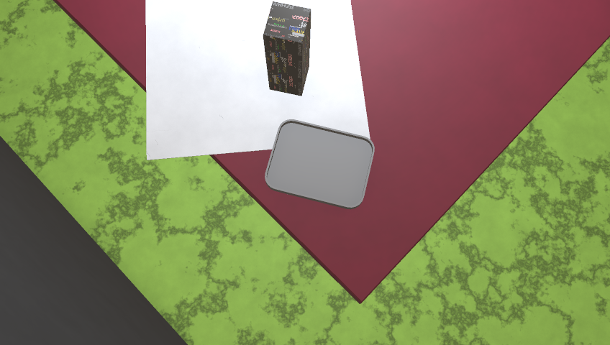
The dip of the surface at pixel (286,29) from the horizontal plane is 0 degrees.
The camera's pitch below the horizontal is 73 degrees.
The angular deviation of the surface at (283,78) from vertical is 0 degrees.
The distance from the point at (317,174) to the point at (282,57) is 181 mm.
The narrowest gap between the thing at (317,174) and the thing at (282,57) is 46 mm.
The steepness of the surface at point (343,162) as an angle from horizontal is 0 degrees.
